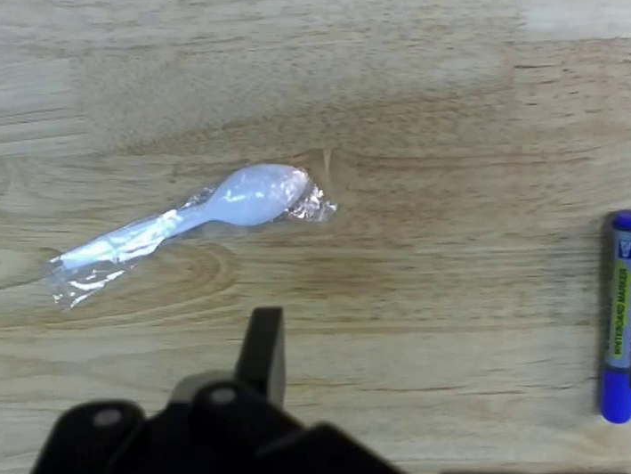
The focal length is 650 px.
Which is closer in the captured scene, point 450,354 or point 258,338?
point 258,338

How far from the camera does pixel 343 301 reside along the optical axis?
378 mm

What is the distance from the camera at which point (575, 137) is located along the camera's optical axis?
13.48 inches

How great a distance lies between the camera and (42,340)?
1.301ft

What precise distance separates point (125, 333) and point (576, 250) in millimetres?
266

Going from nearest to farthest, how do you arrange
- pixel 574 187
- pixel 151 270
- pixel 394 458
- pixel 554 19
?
pixel 554 19, pixel 574 187, pixel 151 270, pixel 394 458

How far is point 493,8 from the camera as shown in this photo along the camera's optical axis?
1.066ft

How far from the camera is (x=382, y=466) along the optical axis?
0.090m

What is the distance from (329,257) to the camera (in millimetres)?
370

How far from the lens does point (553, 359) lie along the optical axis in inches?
15.13

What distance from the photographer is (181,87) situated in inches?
13.59

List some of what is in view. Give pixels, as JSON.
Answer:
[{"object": "marker", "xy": [625, 316]}]

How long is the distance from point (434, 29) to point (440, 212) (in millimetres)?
96

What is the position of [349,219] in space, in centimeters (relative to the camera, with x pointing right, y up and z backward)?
(1.9, 0.9, -36.3)

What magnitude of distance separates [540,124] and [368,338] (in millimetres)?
154

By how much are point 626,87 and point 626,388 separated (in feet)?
0.560

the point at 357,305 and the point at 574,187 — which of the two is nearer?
the point at 574,187

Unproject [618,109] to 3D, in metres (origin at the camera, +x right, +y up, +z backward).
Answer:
(0.158, 0.066, -0.337)
